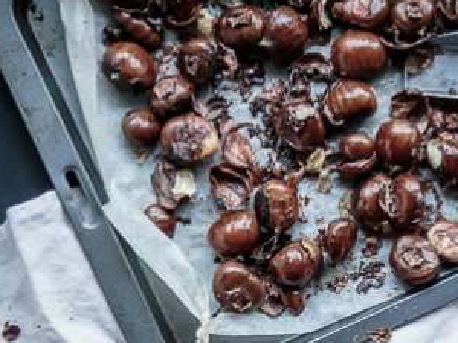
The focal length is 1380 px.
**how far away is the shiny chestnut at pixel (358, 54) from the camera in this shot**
About 77.3 cm from the camera.

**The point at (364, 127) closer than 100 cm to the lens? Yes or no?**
Yes

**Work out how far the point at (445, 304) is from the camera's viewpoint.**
About 77.9 cm.

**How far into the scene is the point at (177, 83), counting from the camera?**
Depth: 77.3 cm.

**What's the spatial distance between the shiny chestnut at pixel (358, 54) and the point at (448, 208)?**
That's roughly 10.1 cm.

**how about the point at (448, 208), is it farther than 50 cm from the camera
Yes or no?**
Yes

